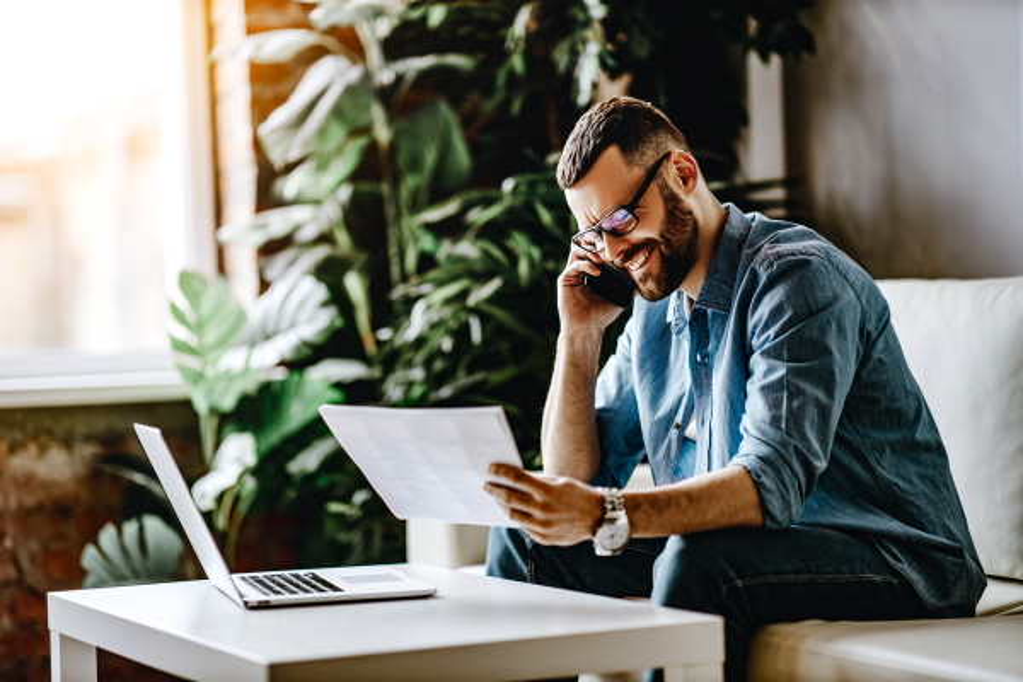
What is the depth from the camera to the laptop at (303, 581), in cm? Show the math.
Opposite edges: (134, 424), (434, 595)
Actual span across the line of sight ≈ 40.0 cm
Apparent span = √((434 − 134)² + (595 − 424)²) = 345 px
Focal length ≈ 2170 px
Distance from the camera = focal length × actual span ÷ apparent span = 2170 × 40.0 ÷ 345 = 251.6 cm
